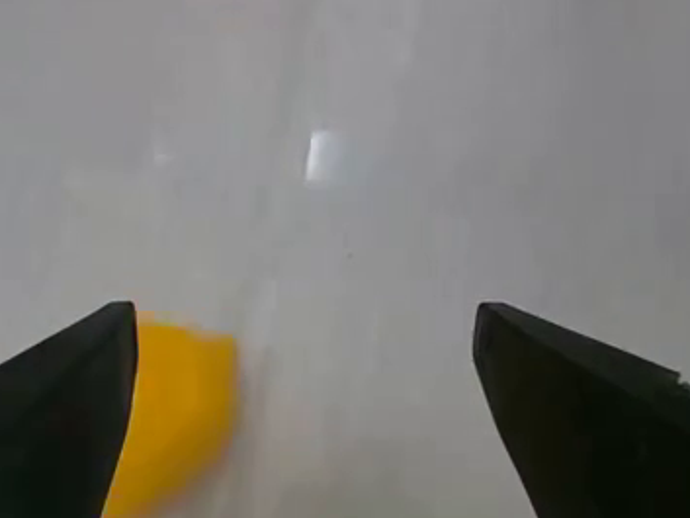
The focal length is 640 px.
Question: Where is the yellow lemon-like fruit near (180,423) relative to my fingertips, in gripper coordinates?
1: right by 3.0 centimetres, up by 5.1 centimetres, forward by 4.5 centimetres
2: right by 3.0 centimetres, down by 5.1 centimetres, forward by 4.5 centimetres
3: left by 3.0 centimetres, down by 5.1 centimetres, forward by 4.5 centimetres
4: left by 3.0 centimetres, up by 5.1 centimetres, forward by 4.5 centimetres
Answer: 3

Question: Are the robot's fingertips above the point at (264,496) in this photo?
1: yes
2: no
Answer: 1

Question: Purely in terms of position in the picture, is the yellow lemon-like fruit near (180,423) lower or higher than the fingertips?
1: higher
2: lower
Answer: 2

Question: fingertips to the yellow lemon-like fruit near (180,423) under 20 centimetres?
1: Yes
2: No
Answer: 1

